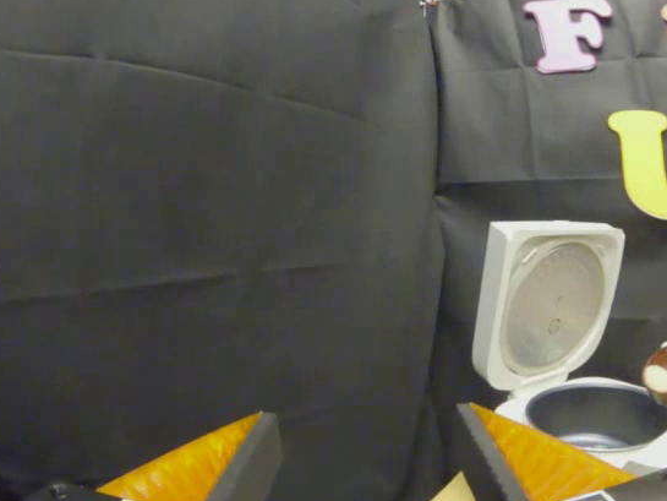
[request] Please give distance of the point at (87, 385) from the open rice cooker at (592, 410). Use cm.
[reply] 83.1cm.
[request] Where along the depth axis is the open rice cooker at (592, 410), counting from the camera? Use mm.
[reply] 473mm.
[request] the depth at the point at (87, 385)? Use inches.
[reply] 20.9in.
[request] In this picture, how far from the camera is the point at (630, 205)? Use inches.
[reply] 31.1in.
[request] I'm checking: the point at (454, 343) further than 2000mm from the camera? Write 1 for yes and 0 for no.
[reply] 0
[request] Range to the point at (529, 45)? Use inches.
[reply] 38.5in.
